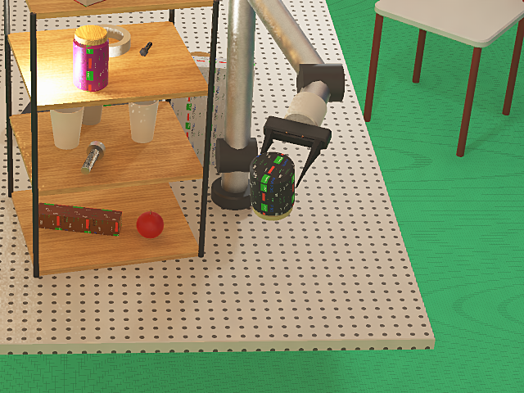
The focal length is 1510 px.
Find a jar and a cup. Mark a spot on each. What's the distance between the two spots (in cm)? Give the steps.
Jar: at (272, 186), depth ≈ 287.7 cm
Cup: at (66, 127), depth ≈ 319.5 cm
Difference in the image plane ≈ 45.0 cm
Depth difference = 319.5 - 287.7 = 31.8 cm
Distance = √(difference in the image plane² + depth difference²) = √(45.0² + 31.8²) = 55.1 cm
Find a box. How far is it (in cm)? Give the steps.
Position in the image: (79, 219)
Edges: (78, 231), (81, 207)
Span in the image = √((81 - 78)² + (231 - 207)²) = 24 px
True span ≈ 5.3 cm
Distance = focal length × true span / span in the image = 1510 × 5.3 / 24 = 333.5 cm
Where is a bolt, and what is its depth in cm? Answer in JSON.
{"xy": [92, 155], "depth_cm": 316.7}
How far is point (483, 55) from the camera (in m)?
6.006
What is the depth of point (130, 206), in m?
3.429
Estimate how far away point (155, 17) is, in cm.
426.4
